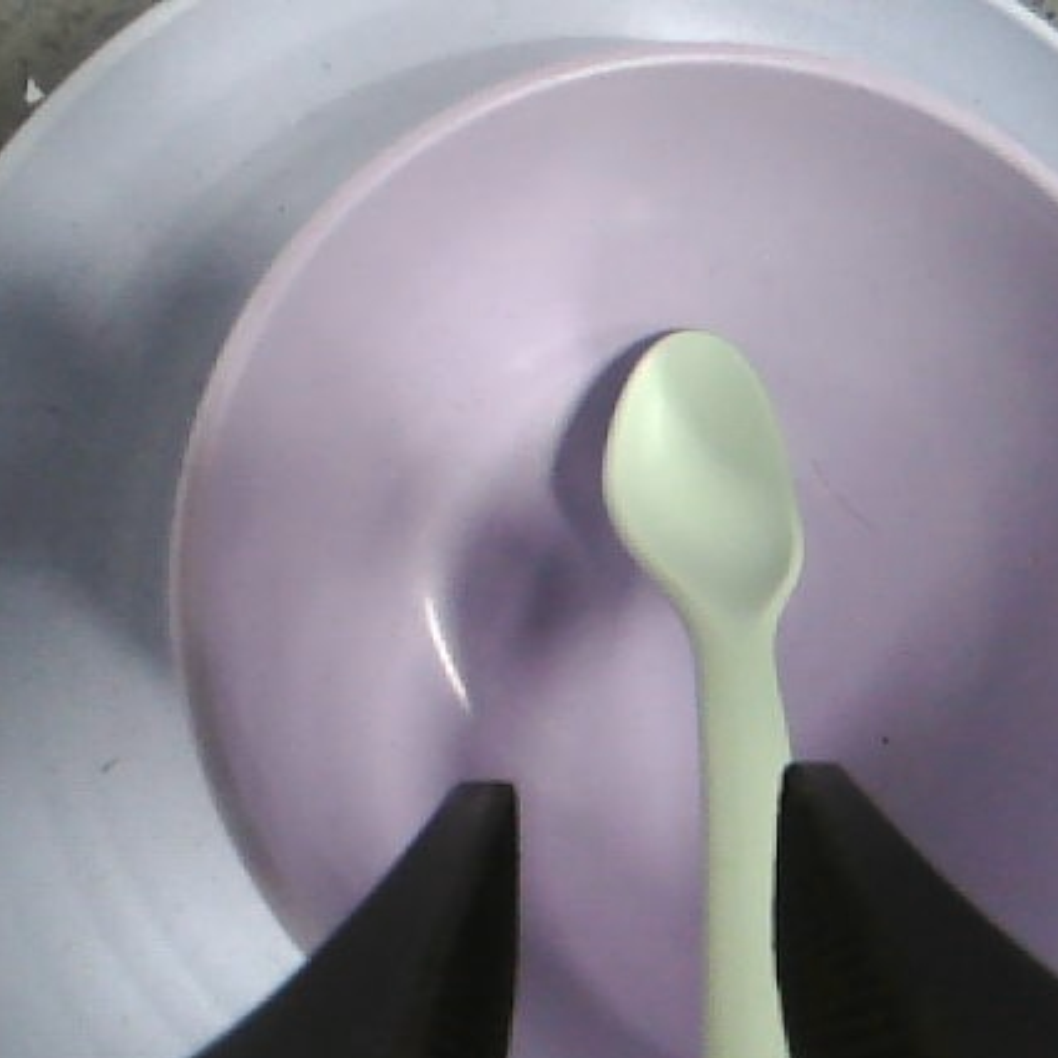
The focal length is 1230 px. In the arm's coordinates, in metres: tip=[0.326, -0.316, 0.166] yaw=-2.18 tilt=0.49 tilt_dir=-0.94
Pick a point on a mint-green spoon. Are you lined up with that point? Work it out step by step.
Mint-green spoon: at (700, 499)
Going straight down, the gripper lands at: (549, 777)
Gap right in the image ≈ 0.022 m
Gap up in the image ≈ 0.043 m
Image right, in the arm's axes = (cos(yaw), sin(yaw)) = (cos(-2.18), sin(-2.18)) = (-0.572, -0.820)
Image up, in the arm's axes = (-sin(yaw), cos(yaw)) = (0.820, -0.572)
Move = gap right · image right + gap up · image up = 0.022 · (-0.572, -0.820) + 0.043 · (0.820, -0.572) = (0.023, -0.043) m
Target = tip + move = (0.326, -0.316) + (0.023, -0.043) = (0.349, -0.359) m
Length of the move = √(0.023² + (-0.043)²) = 0.049 m
Lined up (within 0.02 m)? 0.049 ≥ 0.02, so no
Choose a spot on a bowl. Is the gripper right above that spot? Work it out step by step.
Bowl: at (411, 611)
Going straight down, the gripper lands at: (549, 777)
Gap right in the image ≈ -0.022 m
Gap up in the image ≈ 0.026 m
Image right, in the arm's axes = (cos(yaw), sin(yaw)) = (cos(-2.18), sin(-2.18)) = (-0.572, -0.820)
Image up, in the arm's axes = (-sin(yaw), cos(yaw)) = (0.820, -0.572)
Move = gap right · image right + gap up · image up = -0.022 · (-0.572, -0.820) + 0.026 · (0.820, -0.572) = (0.034, 0.003) m
Target = tip + move = (0.326, -0.316) + (0.034, 0.003) = (0.360, -0.313) m
Length of the move = √(0.034² + 0.003²) = 0.034 m
Lined up (within 0.02 m)? 0.034 ≥ 0.02, so no
